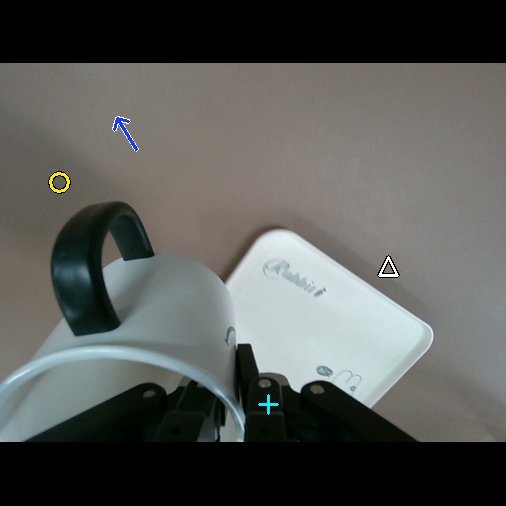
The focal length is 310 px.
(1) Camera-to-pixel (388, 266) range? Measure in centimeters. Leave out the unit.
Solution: 39.0
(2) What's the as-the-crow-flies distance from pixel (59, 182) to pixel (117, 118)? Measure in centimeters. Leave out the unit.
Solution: 8.6
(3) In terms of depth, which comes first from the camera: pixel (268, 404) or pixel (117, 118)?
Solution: pixel (268, 404)
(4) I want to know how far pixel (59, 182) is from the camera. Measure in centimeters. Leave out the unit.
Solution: 29.9
